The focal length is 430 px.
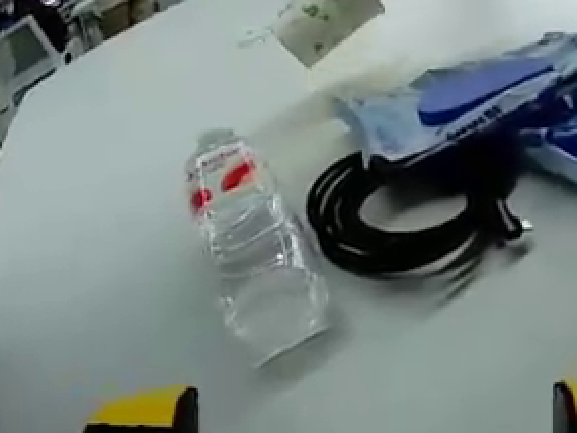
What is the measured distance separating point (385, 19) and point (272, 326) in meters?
0.437

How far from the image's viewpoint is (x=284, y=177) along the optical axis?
311 millimetres

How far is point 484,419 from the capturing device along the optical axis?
0.491 ft

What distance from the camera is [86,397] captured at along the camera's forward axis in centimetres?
22.6

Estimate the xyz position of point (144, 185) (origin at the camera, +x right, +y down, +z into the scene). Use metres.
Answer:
(-0.131, -0.027, 0.372)

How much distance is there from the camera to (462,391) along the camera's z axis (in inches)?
6.40

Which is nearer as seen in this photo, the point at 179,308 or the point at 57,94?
the point at 179,308

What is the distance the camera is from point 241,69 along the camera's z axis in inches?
19.33

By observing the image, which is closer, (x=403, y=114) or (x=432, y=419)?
(x=432, y=419)

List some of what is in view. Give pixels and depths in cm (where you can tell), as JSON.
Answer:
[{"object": "white worktop", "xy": [98, 225], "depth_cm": 35.2}, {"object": "clear water bottle", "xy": [252, 247]}, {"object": "paper cup", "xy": [320, 27], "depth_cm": 31.6}]

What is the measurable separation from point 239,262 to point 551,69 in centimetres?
23.6

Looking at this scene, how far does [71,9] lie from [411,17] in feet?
10.553

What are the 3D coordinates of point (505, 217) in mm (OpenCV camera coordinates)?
(110, 1, 199)

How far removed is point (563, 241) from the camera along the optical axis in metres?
0.193

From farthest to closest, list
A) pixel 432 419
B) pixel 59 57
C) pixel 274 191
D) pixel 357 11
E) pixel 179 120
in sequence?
pixel 59 57
pixel 179 120
pixel 357 11
pixel 274 191
pixel 432 419

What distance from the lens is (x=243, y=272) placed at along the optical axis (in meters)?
0.195

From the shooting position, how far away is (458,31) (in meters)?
0.410

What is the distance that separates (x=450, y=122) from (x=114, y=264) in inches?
10.24
